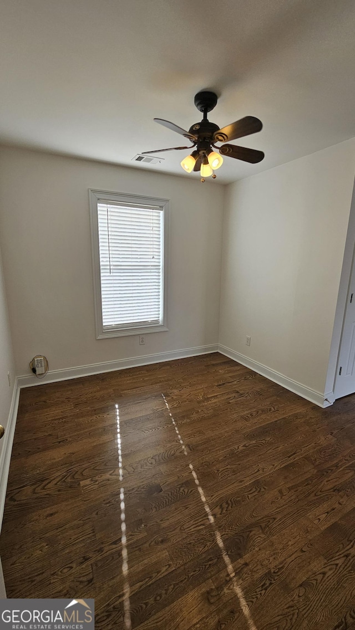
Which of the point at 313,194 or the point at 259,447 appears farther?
the point at 313,194

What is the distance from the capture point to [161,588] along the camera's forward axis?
118 centimetres

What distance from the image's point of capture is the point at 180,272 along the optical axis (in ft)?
12.1

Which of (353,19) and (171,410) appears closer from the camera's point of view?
(353,19)

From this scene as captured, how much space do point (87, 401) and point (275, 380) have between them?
225 centimetres

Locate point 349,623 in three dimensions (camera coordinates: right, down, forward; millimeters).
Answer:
(727, 1306, 1082)

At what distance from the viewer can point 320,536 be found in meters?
1.42

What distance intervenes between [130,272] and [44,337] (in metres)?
1.31

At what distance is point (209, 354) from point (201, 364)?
45cm

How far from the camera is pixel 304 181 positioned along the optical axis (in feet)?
8.74

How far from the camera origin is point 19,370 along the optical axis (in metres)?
2.96

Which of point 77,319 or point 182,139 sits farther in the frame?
point 77,319

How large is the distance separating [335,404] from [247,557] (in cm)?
198

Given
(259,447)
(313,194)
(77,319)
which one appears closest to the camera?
(259,447)

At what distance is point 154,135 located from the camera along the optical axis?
7.45 ft

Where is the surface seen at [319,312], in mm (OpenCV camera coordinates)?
(1464, -29, 2629)

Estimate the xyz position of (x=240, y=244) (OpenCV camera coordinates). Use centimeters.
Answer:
(90, -101, 363)

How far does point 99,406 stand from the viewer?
2.64m

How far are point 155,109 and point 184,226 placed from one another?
5.74ft

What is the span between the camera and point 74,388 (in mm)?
2988

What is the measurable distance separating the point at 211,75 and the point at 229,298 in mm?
2756

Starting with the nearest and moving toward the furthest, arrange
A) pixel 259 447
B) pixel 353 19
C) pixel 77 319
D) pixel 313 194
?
pixel 353 19 → pixel 259 447 → pixel 313 194 → pixel 77 319

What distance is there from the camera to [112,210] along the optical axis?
10.4 ft
